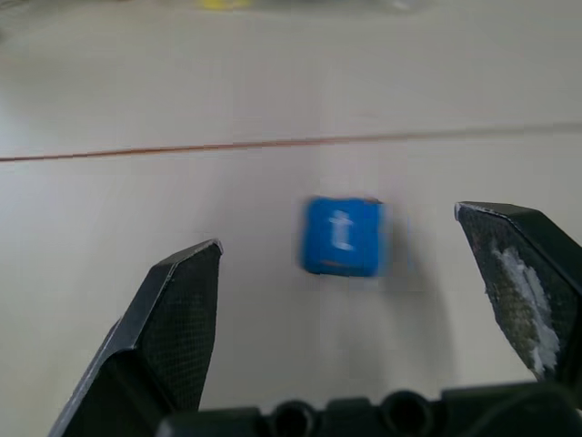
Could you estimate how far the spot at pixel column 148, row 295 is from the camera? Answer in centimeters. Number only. 7
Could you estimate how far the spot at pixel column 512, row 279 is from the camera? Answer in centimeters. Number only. 7
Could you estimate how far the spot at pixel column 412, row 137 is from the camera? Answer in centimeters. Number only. 18
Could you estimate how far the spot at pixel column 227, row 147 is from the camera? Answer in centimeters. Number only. 17
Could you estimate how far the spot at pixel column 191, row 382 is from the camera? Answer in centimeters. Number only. 8
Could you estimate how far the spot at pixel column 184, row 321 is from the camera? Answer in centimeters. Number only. 8
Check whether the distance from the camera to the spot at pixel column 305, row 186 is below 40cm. yes
